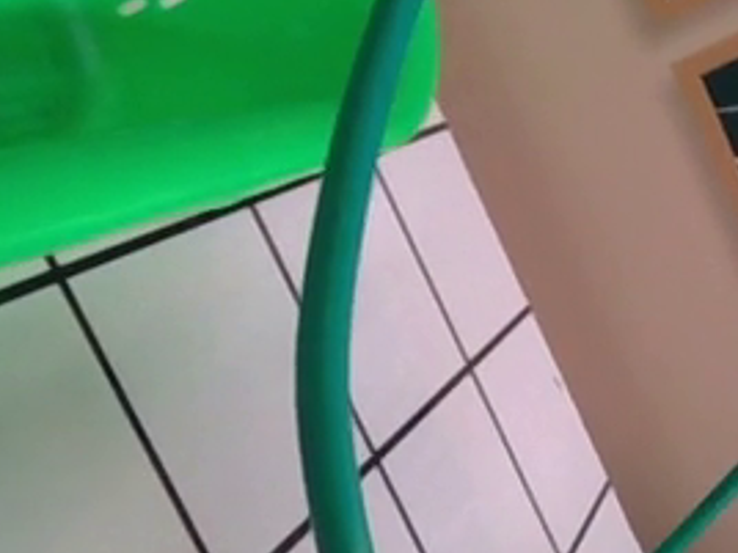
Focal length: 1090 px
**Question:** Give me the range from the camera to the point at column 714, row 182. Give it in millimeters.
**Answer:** About 559 mm from the camera.

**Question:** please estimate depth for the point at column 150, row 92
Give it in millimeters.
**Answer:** Its depth is about 320 mm.

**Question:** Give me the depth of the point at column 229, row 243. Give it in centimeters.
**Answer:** The depth is 35.9 cm.

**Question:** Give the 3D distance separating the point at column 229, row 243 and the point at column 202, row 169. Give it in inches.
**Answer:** The distance is about 6.7 in.

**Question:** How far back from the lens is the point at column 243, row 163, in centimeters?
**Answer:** Around 20.1 cm.

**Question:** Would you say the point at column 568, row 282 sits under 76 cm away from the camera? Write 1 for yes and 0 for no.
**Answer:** 1

